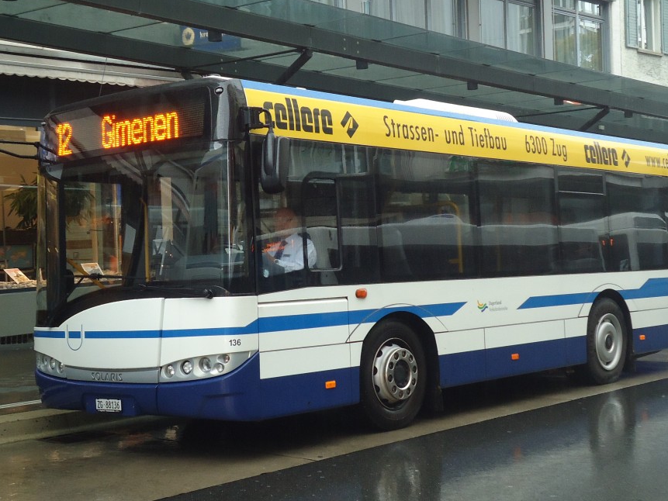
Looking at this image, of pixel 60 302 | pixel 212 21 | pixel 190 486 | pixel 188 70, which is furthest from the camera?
pixel 188 70

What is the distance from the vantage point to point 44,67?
15.4 meters

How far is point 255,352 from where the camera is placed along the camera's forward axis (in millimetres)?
8027

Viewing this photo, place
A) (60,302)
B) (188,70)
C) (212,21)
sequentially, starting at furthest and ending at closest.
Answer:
(188,70)
(212,21)
(60,302)

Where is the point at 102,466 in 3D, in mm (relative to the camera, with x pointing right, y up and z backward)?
(-1772, -1656, -8162)

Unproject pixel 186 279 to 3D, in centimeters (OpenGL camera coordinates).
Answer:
(-112, -22, -802)

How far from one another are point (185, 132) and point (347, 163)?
5.03 feet

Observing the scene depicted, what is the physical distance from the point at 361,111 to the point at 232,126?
165 cm

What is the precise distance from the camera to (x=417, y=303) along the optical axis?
9.52 m

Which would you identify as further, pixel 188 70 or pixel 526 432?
pixel 188 70

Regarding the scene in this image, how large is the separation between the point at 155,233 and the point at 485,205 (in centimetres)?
368

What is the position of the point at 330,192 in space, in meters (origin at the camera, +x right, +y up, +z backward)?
(-0.03, 0.48, -8.79)

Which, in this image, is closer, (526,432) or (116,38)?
(526,432)

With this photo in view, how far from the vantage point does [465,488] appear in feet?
23.0

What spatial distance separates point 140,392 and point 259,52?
6778mm

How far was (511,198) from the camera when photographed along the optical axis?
1081 centimetres

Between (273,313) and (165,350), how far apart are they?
0.86m

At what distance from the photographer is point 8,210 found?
15.7m

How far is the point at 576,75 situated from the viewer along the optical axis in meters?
17.8

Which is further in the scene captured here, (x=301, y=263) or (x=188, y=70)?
(x=188, y=70)

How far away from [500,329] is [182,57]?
599 cm

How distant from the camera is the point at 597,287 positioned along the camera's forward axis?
12.0 metres

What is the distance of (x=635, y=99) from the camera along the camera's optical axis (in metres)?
19.6
